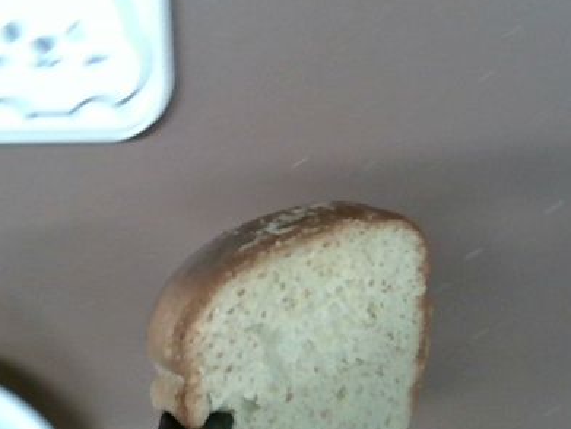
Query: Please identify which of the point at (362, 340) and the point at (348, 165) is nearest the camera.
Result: The point at (362, 340)
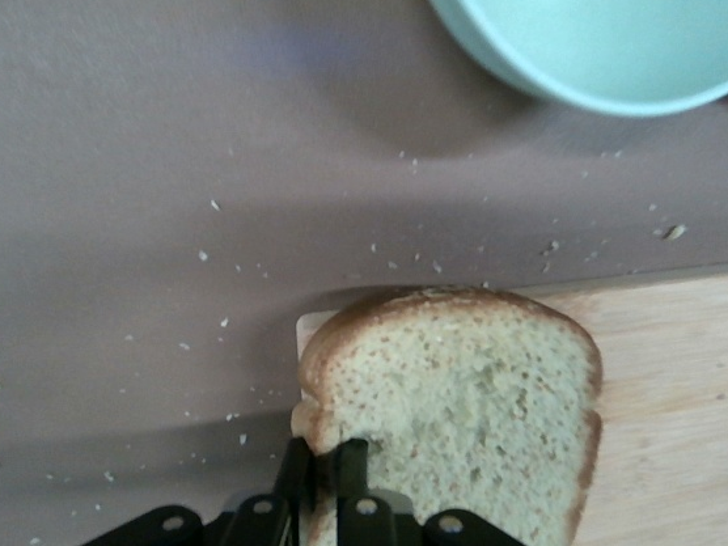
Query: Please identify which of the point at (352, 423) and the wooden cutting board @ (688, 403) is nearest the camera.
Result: The point at (352, 423)
